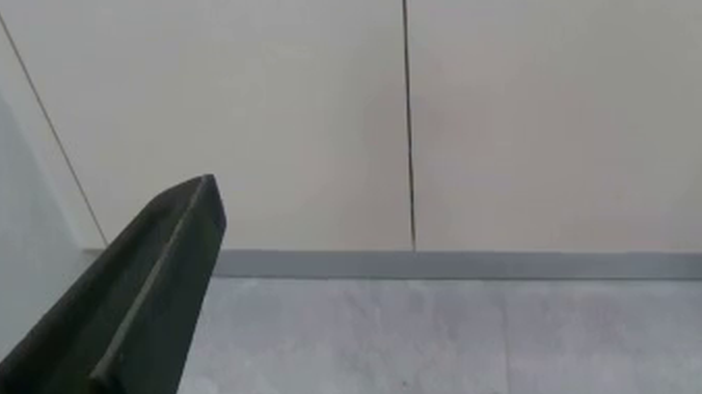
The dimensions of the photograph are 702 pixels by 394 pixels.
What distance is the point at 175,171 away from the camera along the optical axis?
844 mm

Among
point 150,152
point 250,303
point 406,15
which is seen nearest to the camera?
point 406,15

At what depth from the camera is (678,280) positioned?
967mm

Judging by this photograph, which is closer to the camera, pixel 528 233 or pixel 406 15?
pixel 406 15

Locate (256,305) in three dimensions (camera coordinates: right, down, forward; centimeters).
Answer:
(-13.8, 16.3, 101.0)

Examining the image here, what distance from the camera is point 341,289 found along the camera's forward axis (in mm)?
1018

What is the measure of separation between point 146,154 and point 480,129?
39.7 cm

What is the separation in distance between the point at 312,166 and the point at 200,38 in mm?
200

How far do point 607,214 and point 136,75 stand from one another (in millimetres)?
590

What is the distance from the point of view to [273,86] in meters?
0.75

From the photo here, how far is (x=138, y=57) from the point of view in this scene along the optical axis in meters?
0.74

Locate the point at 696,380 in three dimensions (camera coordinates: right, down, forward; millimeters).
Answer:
(463, 247, 841)

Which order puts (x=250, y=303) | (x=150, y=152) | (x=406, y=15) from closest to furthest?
(x=406, y=15)
(x=150, y=152)
(x=250, y=303)

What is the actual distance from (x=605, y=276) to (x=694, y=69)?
15.50 inches

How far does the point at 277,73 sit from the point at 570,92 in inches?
12.61

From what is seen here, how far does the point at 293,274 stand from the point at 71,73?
42.8cm

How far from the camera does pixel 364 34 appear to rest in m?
0.70

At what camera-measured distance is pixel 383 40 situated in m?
0.70

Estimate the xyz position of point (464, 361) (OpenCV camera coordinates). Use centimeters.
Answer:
(15.6, 22.8, 90.5)

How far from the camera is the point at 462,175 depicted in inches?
32.20

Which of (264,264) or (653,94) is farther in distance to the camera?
(264,264)

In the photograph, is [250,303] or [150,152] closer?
[150,152]

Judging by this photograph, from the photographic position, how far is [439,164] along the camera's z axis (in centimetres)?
81.1
